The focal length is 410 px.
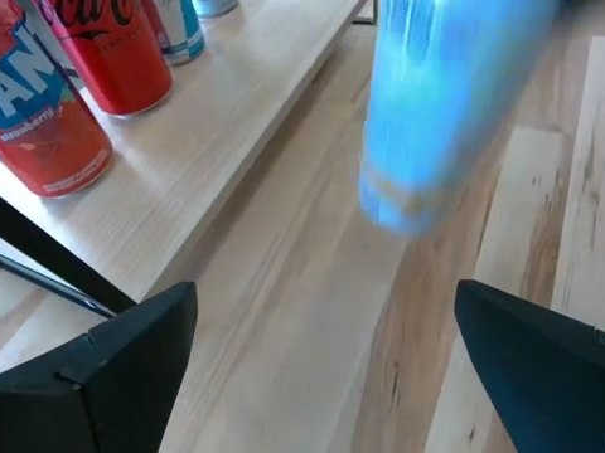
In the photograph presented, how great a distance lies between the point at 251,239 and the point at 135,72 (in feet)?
0.504

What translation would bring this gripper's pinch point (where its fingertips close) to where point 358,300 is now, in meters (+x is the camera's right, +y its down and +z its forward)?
(0.027, 0.026, 0.146)

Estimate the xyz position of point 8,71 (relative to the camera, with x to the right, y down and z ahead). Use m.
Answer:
(-0.155, -0.082, 0.210)

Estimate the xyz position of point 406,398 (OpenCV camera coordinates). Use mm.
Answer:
(55, 92, 218)

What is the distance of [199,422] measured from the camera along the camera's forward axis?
223 millimetres

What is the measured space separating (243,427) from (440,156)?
171 mm

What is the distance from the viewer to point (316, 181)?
0.322m

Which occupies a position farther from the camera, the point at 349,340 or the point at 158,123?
the point at 158,123

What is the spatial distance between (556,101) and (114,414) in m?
0.391

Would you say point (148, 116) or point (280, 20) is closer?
point (148, 116)

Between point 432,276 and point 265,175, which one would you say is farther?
point 265,175

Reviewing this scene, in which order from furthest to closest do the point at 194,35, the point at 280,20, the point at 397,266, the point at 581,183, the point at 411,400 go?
1. the point at 280,20
2. the point at 194,35
3. the point at 581,183
4. the point at 397,266
5. the point at 411,400

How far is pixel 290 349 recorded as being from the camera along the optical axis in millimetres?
242

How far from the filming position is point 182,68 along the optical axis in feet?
1.193

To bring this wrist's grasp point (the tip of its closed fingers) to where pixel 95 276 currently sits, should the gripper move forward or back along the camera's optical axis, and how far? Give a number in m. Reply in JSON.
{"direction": "forward", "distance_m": 0.071}

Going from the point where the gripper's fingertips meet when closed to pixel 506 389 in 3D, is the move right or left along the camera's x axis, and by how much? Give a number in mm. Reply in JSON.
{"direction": "right", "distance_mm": 36}

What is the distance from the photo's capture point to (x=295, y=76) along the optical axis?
33.6 centimetres

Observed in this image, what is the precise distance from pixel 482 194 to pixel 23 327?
0.333 meters

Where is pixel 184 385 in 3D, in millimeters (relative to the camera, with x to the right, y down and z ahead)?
(-69, 94, 236)

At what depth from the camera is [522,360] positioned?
8.2 cm

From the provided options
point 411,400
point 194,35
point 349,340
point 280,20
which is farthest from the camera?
point 280,20

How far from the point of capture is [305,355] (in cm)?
23.8

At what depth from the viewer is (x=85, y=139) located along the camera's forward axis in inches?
10.39

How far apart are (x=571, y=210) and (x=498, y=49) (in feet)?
0.690

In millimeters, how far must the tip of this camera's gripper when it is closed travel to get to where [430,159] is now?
80

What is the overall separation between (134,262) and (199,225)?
1.74 inches

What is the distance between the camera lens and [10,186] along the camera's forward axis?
295mm
